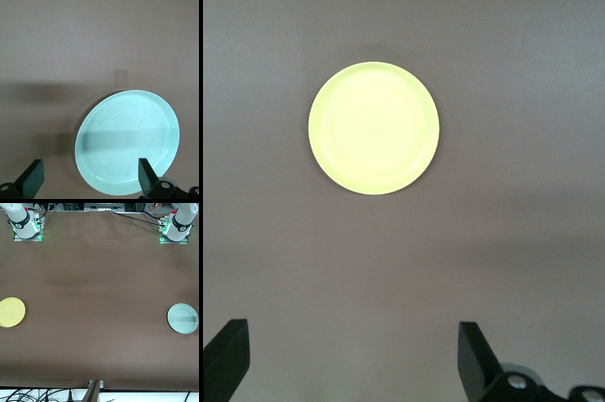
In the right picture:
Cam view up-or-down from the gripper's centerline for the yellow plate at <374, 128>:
up
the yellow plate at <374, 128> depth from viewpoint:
52 cm
